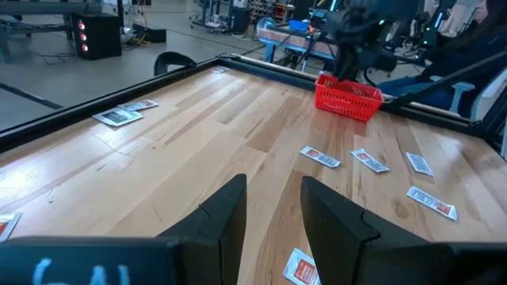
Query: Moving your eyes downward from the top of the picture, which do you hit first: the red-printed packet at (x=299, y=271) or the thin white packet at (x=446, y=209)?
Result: The thin white packet.
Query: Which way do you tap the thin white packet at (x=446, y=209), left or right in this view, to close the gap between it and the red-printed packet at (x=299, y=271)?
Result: Left.
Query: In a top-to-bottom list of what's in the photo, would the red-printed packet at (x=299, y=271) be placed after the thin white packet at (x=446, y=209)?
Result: Yes.
